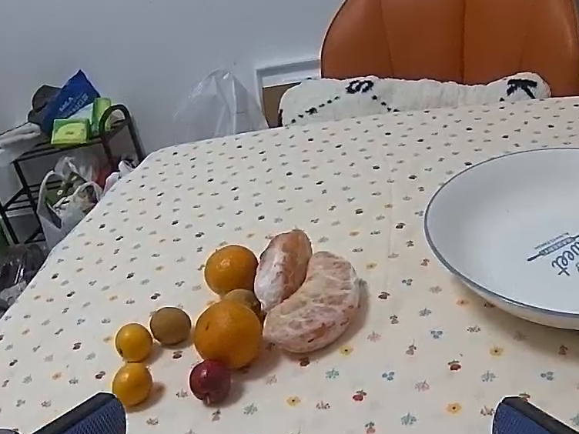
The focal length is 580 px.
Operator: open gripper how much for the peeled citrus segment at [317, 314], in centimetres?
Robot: roughly 4.1 centimetres
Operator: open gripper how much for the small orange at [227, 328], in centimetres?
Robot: roughly 4.1 centimetres
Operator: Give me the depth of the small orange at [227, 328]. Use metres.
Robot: It's about 0.335 metres away.
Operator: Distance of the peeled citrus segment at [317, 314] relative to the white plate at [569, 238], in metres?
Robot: approx 0.193 metres
